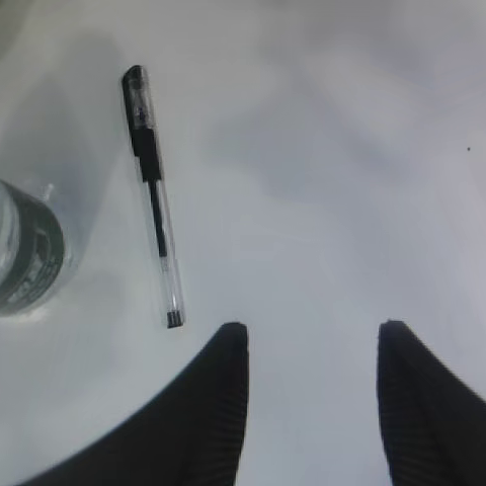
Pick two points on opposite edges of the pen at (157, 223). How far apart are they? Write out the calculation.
True size ≈ 15.1 cm
Edge pixels: (132, 67), (174, 328)
Apparent size = √((174 - 132)² + (328 - 67)²) = 264 px
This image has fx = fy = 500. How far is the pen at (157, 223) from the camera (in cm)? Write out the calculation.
Distance = focal length × true size / apparent size = 500 × 15.1 / 264 = 28.6 cm
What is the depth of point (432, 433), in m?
0.076
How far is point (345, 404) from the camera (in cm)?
28.6
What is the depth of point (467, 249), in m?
0.313
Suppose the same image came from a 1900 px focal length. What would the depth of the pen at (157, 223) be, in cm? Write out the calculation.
Distance = focal length × true size / apparent size = 1900 × 15.1 / 264 = 108.7 cm
